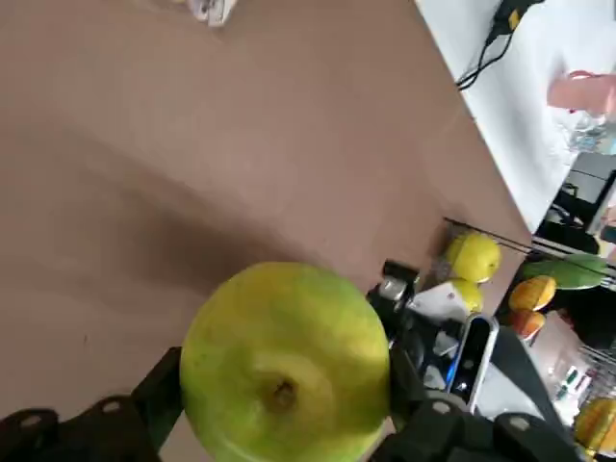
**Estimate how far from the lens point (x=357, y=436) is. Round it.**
approximately 12cm

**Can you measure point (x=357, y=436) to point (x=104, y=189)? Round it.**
approximately 37cm

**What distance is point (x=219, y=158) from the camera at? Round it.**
approximately 46cm

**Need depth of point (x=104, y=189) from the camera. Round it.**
approximately 39cm

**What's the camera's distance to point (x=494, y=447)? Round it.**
approximately 9cm

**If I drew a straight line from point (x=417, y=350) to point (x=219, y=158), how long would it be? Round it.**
approximately 32cm

